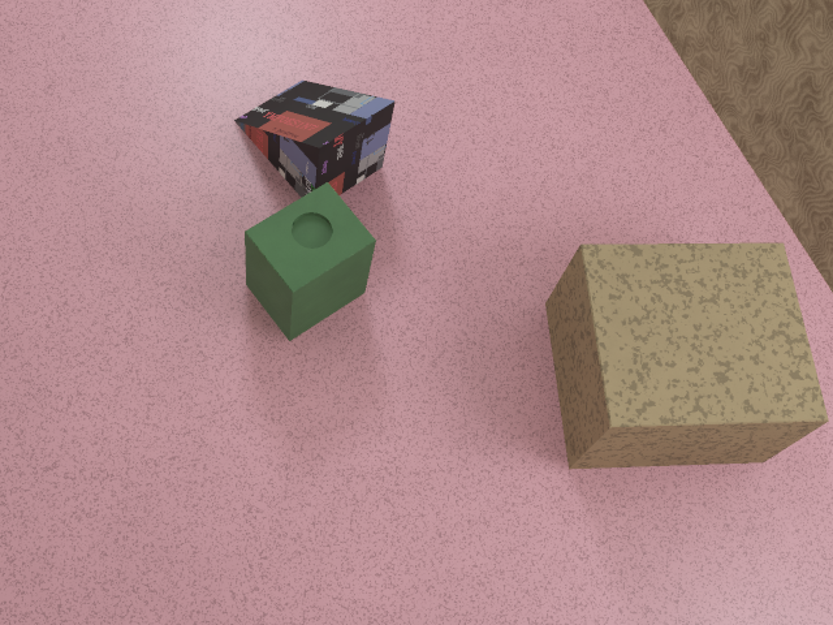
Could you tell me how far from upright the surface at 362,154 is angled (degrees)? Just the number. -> 0
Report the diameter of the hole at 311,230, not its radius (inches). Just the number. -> 1.0
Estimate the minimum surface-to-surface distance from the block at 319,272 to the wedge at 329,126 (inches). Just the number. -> 0.8
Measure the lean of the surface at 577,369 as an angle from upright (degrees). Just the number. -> 0
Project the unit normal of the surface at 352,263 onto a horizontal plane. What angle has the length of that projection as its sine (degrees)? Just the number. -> 89
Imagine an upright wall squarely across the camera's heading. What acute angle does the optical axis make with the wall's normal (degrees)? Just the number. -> 64
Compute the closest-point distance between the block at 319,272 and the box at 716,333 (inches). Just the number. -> 4.8
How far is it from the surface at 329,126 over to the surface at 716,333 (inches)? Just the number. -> 10.6
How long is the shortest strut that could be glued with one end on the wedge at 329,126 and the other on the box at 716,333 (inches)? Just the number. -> 5.9
